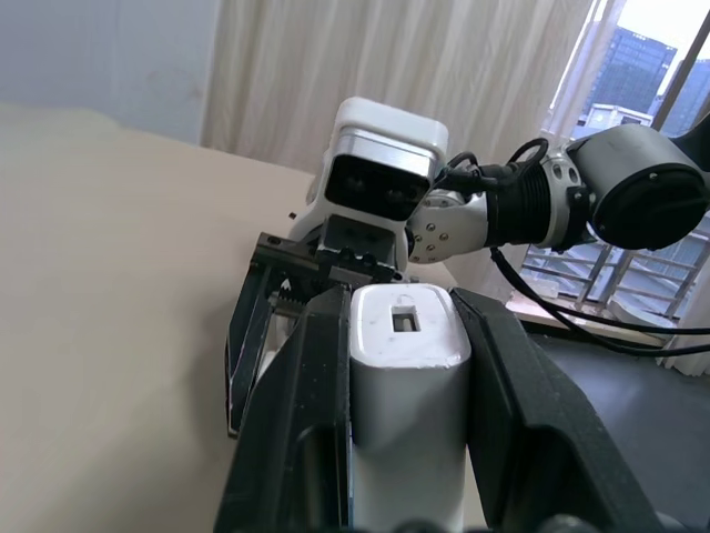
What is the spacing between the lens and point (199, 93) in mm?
1090

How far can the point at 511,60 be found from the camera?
1.130 meters

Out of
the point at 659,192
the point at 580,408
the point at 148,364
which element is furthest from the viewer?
the point at 659,192

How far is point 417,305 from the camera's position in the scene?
0.090 meters

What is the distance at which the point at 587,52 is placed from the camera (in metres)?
1.249

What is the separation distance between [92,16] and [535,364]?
1.195m

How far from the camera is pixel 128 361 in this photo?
7.55 inches

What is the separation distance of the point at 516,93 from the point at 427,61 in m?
0.259

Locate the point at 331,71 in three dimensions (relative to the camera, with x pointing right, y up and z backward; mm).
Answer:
(-62, 501, -1104)

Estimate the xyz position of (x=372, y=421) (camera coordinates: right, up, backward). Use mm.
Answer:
(3, -27, -77)

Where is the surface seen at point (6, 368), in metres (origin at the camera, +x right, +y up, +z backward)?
(-0.138, -0.039, -0.170)

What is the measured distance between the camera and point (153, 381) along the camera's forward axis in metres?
0.184

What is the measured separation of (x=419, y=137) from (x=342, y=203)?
0.045 meters

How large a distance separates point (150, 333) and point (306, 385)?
0.578 ft

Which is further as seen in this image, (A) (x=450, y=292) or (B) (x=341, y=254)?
(B) (x=341, y=254)

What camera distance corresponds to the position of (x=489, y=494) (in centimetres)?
6.9

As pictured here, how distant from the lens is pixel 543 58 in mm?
1142

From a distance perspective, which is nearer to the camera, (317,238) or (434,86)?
(317,238)

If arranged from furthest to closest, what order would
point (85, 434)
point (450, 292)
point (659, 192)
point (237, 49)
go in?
point (237, 49), point (659, 192), point (85, 434), point (450, 292)

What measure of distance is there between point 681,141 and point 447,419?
298mm

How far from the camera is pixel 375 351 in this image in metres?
0.077

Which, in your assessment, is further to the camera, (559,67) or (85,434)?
(559,67)
